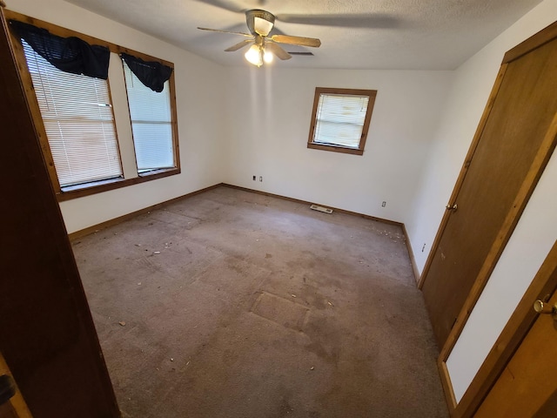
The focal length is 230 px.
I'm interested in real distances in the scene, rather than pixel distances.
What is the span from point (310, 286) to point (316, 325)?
1.57 feet

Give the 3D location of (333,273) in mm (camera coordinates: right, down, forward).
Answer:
(625, 733, 2590)

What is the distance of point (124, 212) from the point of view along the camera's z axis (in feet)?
10.7

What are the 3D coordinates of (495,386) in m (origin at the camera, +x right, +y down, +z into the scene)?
(1.02, 0.83, 1.07)

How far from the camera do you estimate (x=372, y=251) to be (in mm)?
3139

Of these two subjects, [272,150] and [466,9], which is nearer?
[466,9]

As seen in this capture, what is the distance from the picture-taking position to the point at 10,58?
1.90 feet

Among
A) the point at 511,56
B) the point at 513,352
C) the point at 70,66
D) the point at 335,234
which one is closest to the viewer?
the point at 513,352

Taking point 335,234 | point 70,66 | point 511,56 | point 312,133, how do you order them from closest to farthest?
point 511,56 → point 70,66 → point 335,234 → point 312,133

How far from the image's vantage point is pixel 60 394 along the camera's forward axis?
84 cm

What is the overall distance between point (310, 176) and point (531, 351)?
372 cm

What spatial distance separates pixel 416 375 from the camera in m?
1.58

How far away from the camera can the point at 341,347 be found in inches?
68.8

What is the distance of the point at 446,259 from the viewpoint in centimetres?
199

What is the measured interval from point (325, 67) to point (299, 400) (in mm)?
4127

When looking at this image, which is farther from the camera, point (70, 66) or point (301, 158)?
point (301, 158)

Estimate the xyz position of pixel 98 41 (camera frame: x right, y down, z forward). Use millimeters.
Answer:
(-1985, -1850, 2529)

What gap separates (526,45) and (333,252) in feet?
7.88

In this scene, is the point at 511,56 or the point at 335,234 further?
the point at 335,234

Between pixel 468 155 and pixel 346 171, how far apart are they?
2232 mm

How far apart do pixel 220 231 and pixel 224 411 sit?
2.19 meters

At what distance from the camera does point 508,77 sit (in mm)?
1598

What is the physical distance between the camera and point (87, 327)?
0.91m
